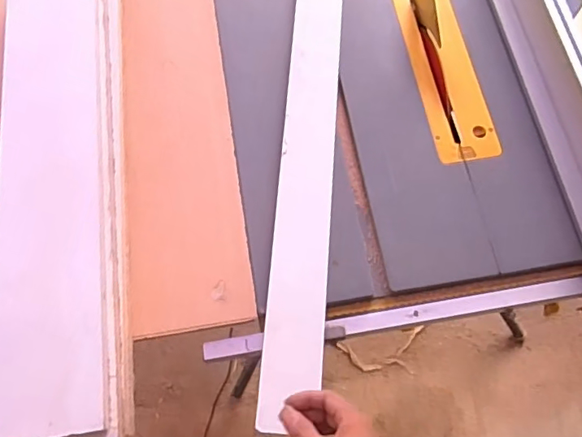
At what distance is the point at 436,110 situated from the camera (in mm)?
763

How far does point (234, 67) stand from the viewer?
77.9 cm

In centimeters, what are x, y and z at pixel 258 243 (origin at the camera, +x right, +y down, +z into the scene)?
(-4.3, 3.3, 69.3)

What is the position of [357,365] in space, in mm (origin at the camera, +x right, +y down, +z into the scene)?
(186, 413, 1457)

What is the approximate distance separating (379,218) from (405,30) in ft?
1.02

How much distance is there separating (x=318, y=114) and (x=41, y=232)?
392 mm

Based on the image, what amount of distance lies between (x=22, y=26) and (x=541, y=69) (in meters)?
0.75

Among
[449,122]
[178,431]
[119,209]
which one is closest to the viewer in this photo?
[119,209]

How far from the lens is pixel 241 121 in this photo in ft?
2.46

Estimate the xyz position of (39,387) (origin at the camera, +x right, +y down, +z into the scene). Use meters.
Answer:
(-0.266, 0.179, 0.559)

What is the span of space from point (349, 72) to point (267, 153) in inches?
7.11

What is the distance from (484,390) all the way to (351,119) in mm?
1029

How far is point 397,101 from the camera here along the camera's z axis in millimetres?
760

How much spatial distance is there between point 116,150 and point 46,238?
0.15 metres

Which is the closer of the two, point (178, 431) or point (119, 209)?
point (119, 209)

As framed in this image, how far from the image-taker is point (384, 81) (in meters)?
0.77

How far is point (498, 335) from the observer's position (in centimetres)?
148.1

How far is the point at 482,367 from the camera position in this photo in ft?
4.81

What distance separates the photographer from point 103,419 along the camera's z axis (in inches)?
21.94

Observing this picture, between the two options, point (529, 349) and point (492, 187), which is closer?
point (492, 187)

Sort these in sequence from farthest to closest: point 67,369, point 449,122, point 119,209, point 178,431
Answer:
point 178,431, point 449,122, point 119,209, point 67,369

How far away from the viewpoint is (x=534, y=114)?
2.470 ft

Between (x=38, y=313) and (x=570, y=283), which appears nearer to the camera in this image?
(x=38, y=313)
